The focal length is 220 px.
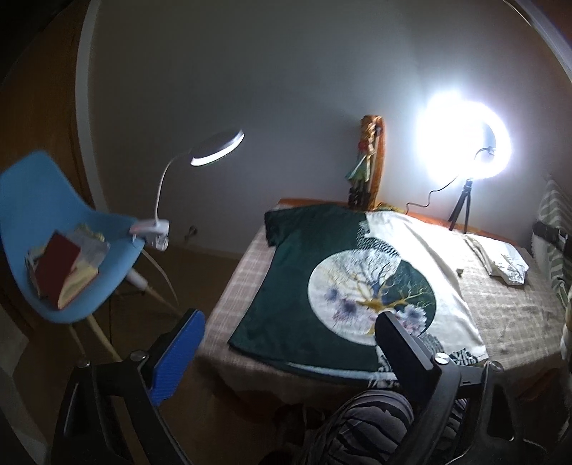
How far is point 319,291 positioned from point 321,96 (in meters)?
0.62

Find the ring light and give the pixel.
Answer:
[461, 140]

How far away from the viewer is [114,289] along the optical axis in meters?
0.38

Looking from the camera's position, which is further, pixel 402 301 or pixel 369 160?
pixel 369 160

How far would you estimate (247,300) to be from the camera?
0.43 metres

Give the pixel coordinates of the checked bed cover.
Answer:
(511, 315)

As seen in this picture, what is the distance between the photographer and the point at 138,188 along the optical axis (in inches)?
38.12

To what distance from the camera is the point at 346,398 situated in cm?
30.0

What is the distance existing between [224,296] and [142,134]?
0.93m

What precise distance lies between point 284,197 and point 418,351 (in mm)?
825

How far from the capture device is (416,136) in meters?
0.60

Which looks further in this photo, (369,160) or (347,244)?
(369,160)

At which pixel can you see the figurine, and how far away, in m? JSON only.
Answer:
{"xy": [368, 157], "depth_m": 0.635}

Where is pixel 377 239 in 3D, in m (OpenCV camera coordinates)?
(0.254, -0.021, 0.594)

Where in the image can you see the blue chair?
(47,215)

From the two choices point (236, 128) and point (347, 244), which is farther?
point (236, 128)

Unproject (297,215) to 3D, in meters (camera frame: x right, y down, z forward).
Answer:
(0.028, -0.097, 0.688)

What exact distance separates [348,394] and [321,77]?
85.4cm

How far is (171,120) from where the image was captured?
29.03 inches

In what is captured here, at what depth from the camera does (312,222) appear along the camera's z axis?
25.92 inches

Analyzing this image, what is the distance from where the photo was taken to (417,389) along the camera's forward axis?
6.2cm
